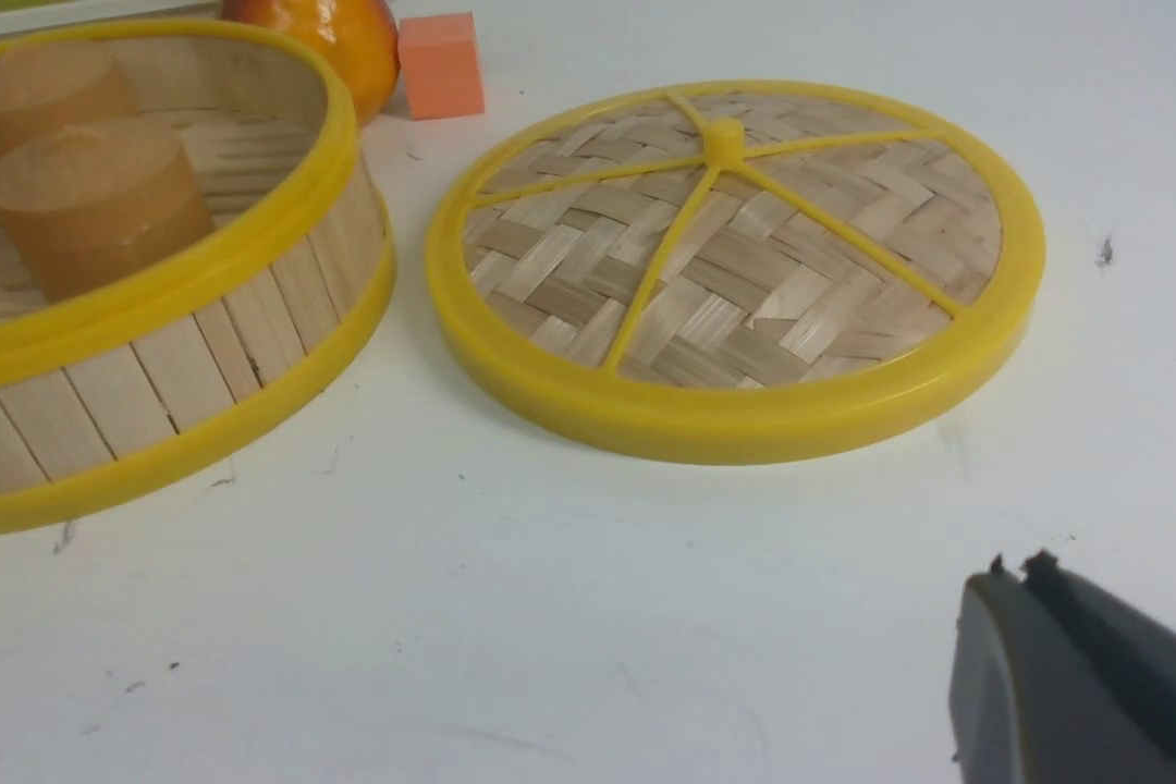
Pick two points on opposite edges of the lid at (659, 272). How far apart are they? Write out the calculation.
Real size ≈ 20.6 cm
Edge pixels: (429, 272), (1039, 272)
Apparent size = 1039 − 429 = 610 px
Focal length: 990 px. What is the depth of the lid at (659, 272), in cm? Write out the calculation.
Depth = focal length × real size ÷ apparent size = 990 × 20.6 ÷ 610 = 33.4 cm
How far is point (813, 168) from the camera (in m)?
0.352
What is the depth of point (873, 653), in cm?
24.9
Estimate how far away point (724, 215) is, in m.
0.333
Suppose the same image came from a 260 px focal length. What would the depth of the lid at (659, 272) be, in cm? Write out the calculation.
Depth = focal length × real size ÷ apparent size = 260 × 20.6 ÷ 610 = 8.8 cm
